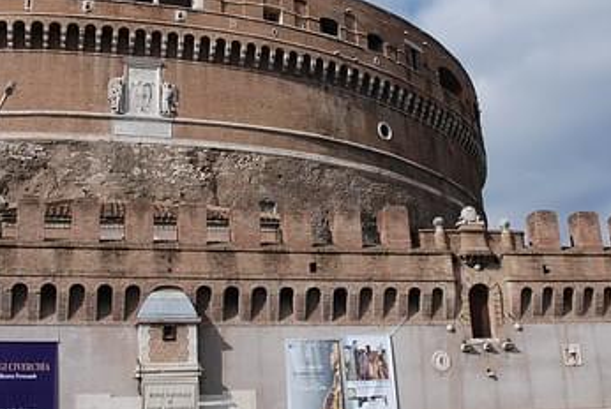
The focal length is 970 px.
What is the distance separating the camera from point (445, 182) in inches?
1369

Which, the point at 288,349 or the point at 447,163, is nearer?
the point at 288,349

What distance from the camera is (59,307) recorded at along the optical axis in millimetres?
20207

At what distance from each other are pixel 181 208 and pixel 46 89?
26.8 feet

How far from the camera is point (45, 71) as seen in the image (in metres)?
27.7

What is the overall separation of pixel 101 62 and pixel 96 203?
835 centimetres

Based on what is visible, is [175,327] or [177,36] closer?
[175,327]

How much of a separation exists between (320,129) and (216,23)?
4628 mm

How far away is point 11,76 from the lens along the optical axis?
1083 inches

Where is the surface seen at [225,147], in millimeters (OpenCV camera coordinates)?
(-2369, -1695, 28543)

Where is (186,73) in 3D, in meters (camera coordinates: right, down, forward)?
(-3.55, -3.92, 28.70)

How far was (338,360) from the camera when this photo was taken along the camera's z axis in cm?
2160

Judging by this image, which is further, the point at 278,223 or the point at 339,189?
the point at 339,189

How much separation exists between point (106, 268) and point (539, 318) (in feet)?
33.6

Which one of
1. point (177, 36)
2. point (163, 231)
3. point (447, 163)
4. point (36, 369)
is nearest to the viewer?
point (36, 369)

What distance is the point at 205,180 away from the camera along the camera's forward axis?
91.6 feet

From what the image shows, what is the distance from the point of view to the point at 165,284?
2093 centimetres

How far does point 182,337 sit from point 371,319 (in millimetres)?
4387

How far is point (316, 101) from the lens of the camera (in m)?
30.5

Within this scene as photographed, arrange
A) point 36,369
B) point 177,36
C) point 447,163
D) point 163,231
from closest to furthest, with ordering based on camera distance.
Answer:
point 36,369 → point 163,231 → point 177,36 → point 447,163

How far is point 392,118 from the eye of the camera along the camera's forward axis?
3266 cm

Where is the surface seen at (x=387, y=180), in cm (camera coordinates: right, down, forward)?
(269, -79, 3176)

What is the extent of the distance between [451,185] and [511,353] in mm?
13023
